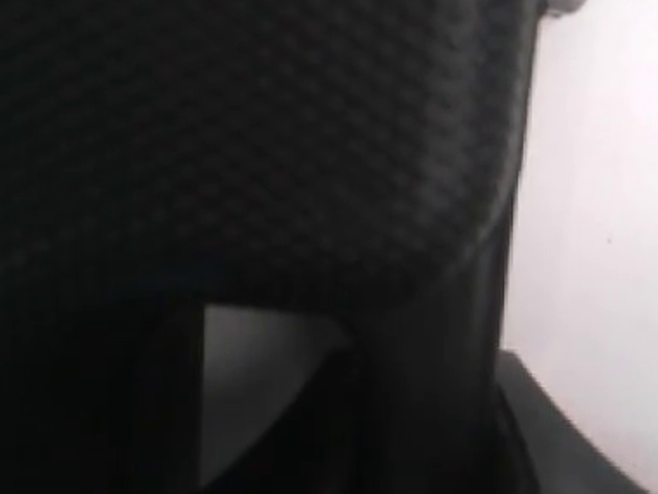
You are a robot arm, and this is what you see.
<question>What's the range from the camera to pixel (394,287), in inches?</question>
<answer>About 2.8 inches</answer>
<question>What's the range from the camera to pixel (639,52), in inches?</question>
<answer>About 4.4 inches</answer>
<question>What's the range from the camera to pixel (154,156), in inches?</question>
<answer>About 2.7 inches</answer>
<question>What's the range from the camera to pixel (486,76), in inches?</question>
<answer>About 2.7 inches</answer>
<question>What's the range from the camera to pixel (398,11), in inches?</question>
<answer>About 2.6 inches</answer>
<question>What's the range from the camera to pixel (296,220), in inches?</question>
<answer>About 2.7 inches</answer>
